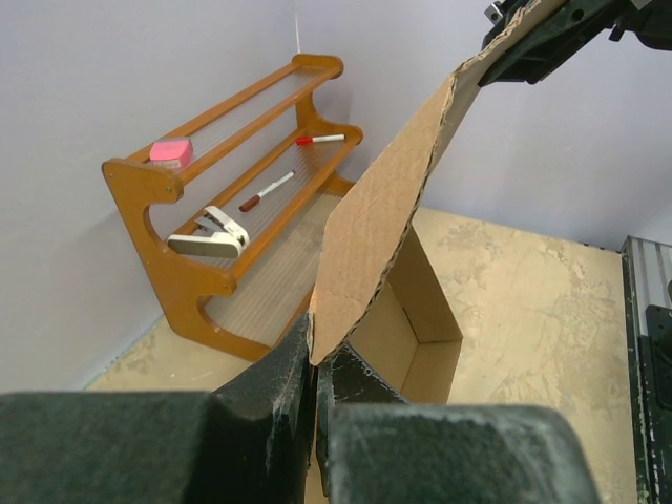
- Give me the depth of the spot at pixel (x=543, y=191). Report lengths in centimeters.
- About 83 cm from the camera.
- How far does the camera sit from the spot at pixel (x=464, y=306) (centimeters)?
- Roughly 69 cm from the viewpoint.
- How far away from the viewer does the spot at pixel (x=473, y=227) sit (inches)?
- Estimated at 34 in.
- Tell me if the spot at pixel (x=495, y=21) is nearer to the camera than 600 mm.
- Yes
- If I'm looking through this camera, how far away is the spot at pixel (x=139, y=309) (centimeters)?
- I'd estimate 66 cm.
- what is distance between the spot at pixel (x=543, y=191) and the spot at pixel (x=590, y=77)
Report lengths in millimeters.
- About 228 mm.
